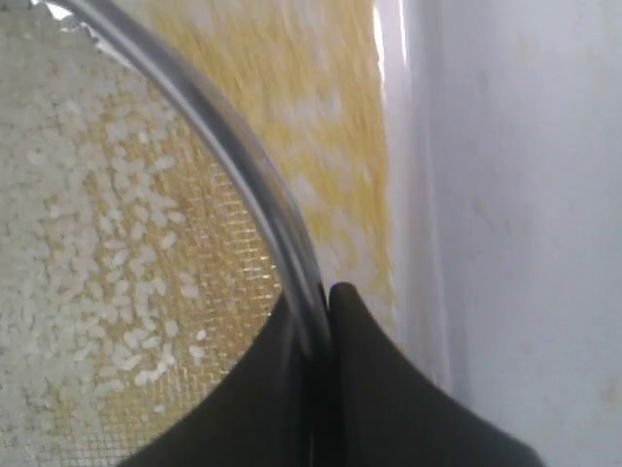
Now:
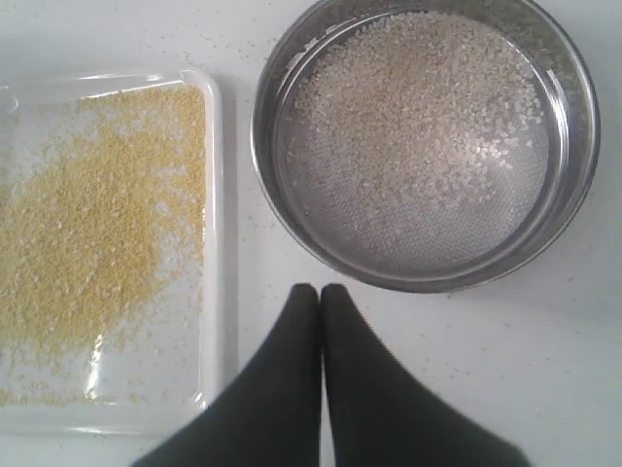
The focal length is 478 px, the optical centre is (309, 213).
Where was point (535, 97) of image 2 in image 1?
out of view
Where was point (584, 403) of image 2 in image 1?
out of view
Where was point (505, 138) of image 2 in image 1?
out of view
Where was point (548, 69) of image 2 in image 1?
out of view
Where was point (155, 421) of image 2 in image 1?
out of view
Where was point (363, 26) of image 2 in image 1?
out of view
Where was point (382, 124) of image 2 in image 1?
out of view
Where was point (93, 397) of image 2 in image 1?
out of view
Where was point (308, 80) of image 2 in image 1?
out of view
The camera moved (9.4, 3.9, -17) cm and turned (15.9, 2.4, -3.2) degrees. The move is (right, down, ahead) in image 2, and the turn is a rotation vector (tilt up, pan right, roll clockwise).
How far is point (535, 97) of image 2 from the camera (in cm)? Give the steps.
In image 1: out of view, so can't triangulate
Estimated depth ≈ 33.0 cm
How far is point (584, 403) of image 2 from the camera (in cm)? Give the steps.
In image 1: out of view, so can't triangulate
Estimated depth ≈ 29.6 cm
